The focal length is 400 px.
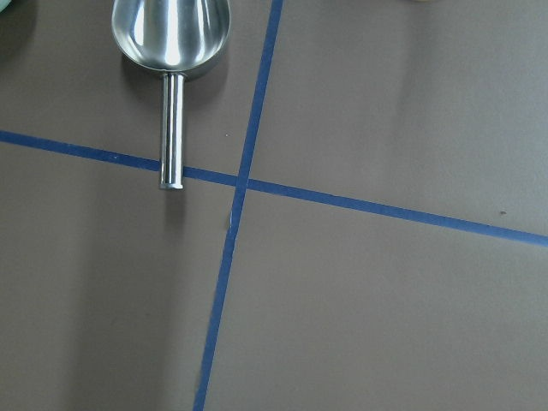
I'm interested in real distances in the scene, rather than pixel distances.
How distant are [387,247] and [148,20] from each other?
0.299m

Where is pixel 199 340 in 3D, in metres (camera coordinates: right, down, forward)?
(-0.072, 0.128, 0.373)

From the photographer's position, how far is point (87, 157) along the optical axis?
362 mm

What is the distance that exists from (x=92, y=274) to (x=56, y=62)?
0.641 feet

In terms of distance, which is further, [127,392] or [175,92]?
[127,392]

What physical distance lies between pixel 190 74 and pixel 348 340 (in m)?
0.283

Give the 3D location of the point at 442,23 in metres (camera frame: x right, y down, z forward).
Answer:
(0.162, -0.175, 0.383)

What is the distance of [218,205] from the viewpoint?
1.218 ft

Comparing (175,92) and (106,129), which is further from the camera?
(106,129)

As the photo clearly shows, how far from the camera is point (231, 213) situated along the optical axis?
0.372 m

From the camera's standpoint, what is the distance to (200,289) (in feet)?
1.220

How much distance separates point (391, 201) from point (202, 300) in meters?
0.204

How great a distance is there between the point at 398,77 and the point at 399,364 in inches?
10.97

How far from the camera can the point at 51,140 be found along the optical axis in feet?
1.178

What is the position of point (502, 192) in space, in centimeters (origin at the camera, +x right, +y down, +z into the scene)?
(22.4, -1.2, 39.0)

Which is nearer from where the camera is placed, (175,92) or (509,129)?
(175,92)

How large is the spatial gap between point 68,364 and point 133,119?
0.767 ft

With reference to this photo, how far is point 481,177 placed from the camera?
0.389m

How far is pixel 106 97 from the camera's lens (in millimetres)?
362

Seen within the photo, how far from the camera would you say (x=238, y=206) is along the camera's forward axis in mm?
373

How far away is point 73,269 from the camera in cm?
36.3
